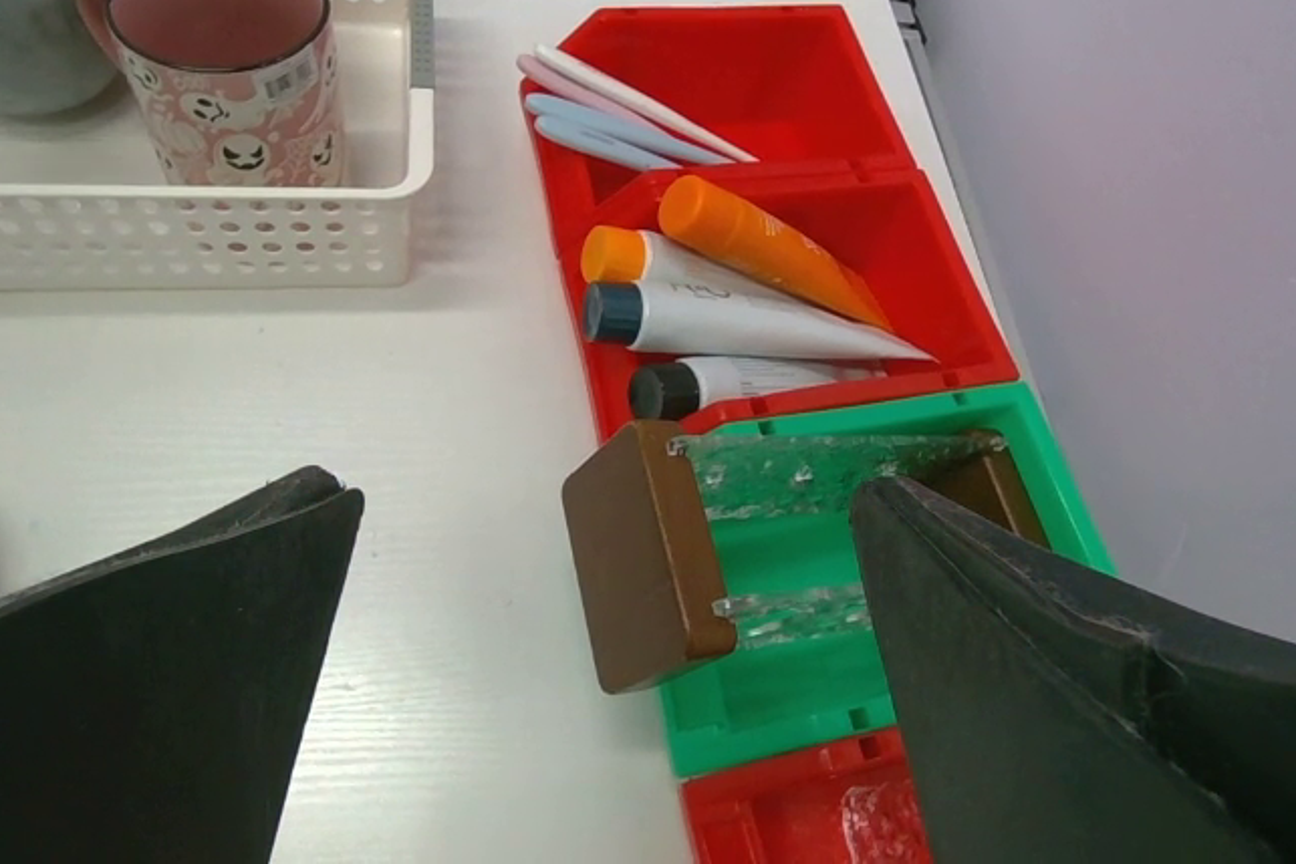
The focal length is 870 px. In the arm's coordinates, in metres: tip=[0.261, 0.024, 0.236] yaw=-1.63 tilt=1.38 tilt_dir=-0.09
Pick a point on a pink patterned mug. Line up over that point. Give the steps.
Pink patterned mug: pixel (204, 13)
Where the gripper would land: (521, 697)
Error right in the picture ≈ -0.149 m
Error up in the picture ≈ 0.241 m
Picture right, in the arm's axes = (cos(yaw), sin(yaw)) = (cos(-1.63), sin(-1.63)) = (-0.059, -0.998)
Picture up, in the arm's axes = (-sin(yaw), cos(yaw)) = (0.998, -0.059)
Move = error right × picture right + error up × picture up = -0.149 × (-0.059, -0.998) + 0.241 × (0.998, -0.059) = (0.249, 0.134) m
Target = tip + move = (0.261, 0.024) + (0.249, 0.134) = (0.510, 0.158) m
Distance to move = √(0.249² + 0.134²) = 0.283 m
Lined up to begin with (within 0.02 m)? 0.283 ≥ 0.02, so no
